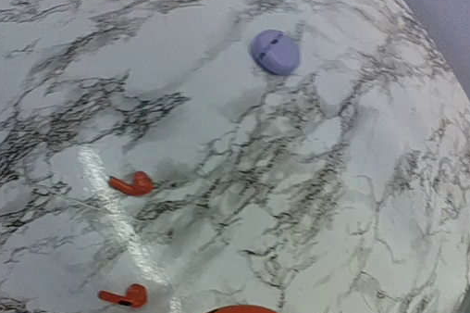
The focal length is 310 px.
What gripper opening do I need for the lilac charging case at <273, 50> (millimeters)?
Best guess: 50 millimeters.
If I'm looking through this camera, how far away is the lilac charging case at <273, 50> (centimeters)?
The depth is 28.5 centimeters.
